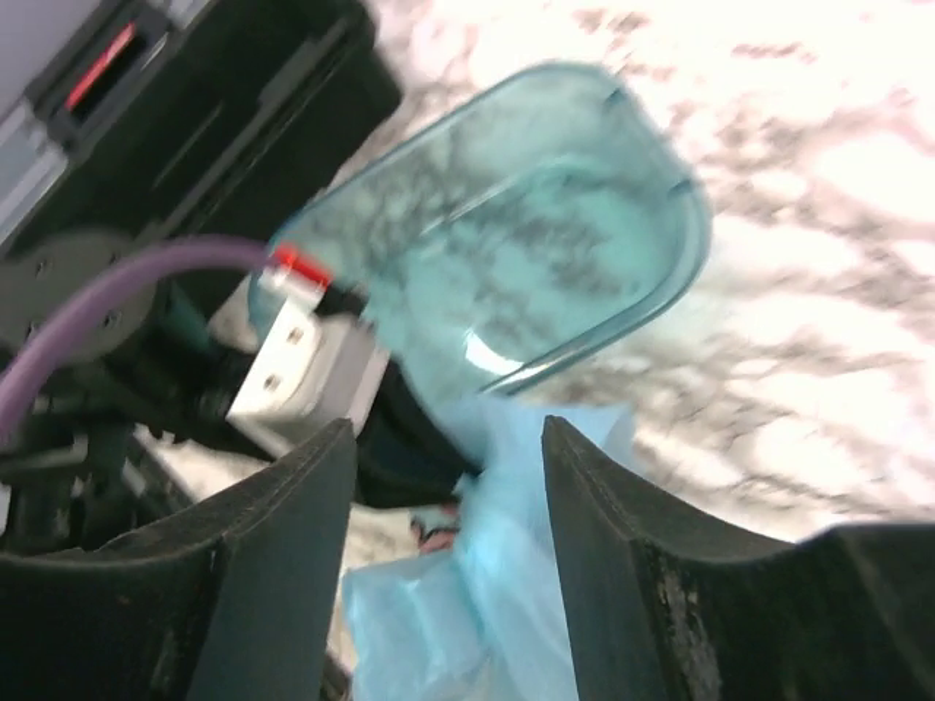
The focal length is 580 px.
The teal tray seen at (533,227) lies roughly 0.400 m from the fingertips.
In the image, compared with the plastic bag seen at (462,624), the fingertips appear higher.
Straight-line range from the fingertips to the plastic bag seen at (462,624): 0.142 m.
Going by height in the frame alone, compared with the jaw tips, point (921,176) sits higher.
